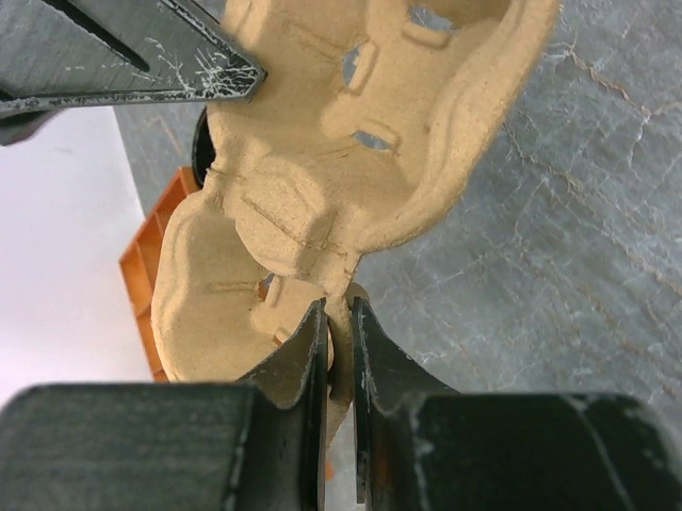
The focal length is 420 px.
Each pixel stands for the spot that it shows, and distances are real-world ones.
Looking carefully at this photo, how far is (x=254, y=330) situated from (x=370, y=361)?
0.389ft

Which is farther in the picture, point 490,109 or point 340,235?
point 340,235

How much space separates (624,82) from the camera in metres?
0.20

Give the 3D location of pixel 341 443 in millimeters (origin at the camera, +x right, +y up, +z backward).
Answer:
(-2, -51, -114)

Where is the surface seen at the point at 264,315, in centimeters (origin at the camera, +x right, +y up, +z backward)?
(-3.8, -2.7, -19.4)

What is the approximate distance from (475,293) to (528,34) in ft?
0.65

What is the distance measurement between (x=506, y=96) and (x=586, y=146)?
0.482 feet

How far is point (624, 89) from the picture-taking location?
20.1 cm

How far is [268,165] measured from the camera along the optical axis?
13.7cm

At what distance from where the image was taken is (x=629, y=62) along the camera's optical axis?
0.653ft

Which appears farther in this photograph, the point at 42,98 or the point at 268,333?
the point at 268,333

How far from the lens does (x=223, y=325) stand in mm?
190

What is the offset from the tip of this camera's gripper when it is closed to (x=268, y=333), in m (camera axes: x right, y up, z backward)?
(-0.036, -0.018, -0.047)

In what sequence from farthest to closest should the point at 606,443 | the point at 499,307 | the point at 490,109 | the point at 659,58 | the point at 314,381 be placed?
the point at 499,307 → the point at 659,58 → the point at 490,109 → the point at 314,381 → the point at 606,443

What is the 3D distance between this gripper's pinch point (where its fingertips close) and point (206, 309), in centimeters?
7.0

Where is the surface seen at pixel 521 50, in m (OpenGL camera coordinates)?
(0.041, 0.048, -0.097)

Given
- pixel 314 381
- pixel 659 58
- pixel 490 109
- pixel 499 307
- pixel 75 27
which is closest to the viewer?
pixel 314 381

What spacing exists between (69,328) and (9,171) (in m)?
0.23

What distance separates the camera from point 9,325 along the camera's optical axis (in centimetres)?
50.6

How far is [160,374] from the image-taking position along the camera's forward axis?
577mm

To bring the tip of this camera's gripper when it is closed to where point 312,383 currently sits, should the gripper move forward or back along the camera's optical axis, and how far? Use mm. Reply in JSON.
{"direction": "back", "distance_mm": 70}

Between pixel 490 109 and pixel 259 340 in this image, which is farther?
pixel 259 340

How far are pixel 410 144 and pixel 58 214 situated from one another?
61.5 centimetres

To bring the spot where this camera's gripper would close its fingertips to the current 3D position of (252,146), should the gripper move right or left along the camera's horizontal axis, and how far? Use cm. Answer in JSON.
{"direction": "left", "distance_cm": 3.2}

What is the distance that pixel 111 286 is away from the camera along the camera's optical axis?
23.40 inches

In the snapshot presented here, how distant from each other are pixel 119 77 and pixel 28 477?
0.14m

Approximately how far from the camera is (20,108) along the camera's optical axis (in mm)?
127
